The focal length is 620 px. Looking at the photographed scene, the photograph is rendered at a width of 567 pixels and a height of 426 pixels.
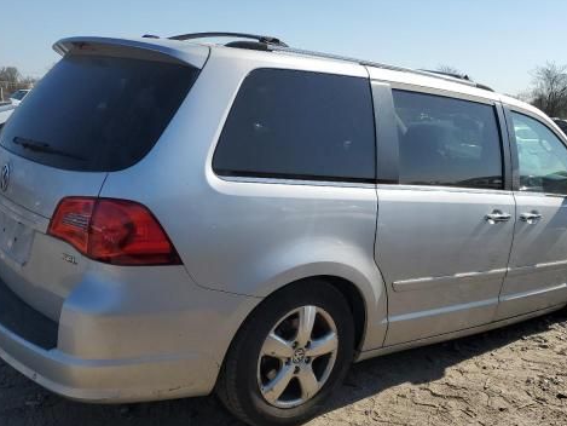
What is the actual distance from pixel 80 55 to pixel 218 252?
1345 mm

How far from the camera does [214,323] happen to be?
2.59 meters

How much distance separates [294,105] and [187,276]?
96 cm

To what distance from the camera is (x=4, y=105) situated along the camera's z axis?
7172 millimetres

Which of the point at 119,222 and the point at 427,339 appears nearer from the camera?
the point at 119,222

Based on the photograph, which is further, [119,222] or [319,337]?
[319,337]

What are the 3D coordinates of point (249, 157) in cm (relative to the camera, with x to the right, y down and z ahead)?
(-14, -24, 270)

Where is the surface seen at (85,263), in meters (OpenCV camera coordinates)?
(-0.76, 0.19, 2.43)

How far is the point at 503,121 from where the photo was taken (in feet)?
13.0

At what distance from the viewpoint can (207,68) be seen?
2.67 meters

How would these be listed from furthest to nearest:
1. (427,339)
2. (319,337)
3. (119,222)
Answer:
(427,339)
(319,337)
(119,222)

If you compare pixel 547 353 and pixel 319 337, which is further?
pixel 547 353

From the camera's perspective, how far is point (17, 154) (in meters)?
2.94

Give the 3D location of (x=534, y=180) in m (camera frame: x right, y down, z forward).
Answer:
(1.70, -0.22, 4.12)

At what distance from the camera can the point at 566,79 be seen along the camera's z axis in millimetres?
62201

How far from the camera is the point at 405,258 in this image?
3.22 meters

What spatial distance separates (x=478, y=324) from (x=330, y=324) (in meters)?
1.34

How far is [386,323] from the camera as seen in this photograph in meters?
3.28

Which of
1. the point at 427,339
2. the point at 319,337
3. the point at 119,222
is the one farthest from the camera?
the point at 427,339

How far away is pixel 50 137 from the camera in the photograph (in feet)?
9.35

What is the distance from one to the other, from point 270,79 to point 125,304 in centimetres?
119

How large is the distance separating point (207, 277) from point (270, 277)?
0.93 feet

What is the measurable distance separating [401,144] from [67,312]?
1.86 m
